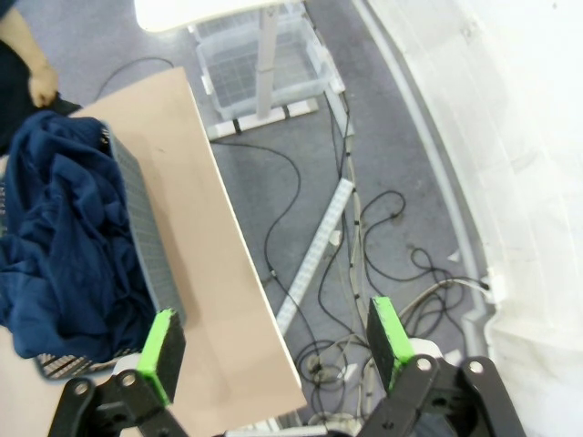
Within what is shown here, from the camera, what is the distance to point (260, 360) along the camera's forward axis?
0.463 metres

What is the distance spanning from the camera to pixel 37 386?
16.62 inches

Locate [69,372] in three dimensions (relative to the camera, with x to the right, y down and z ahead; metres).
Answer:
(-0.303, 0.199, 0.348)

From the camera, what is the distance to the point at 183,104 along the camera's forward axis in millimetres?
487

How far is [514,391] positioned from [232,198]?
1547mm

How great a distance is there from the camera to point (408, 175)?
1.434 metres

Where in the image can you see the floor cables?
(364, 247)

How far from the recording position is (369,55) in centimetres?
147.7

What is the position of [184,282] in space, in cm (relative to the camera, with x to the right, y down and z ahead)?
(-15.7, 8.1, 46.5)

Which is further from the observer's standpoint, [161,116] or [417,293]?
[417,293]

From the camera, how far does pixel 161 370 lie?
0.326ft

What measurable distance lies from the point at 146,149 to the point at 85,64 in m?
1.413

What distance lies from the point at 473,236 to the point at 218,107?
1268 millimetres

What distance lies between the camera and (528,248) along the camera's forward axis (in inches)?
41.15

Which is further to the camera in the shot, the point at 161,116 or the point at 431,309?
the point at 431,309

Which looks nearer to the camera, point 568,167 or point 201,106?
point 568,167

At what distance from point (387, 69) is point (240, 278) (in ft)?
4.707

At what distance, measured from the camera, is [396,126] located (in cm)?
145.1
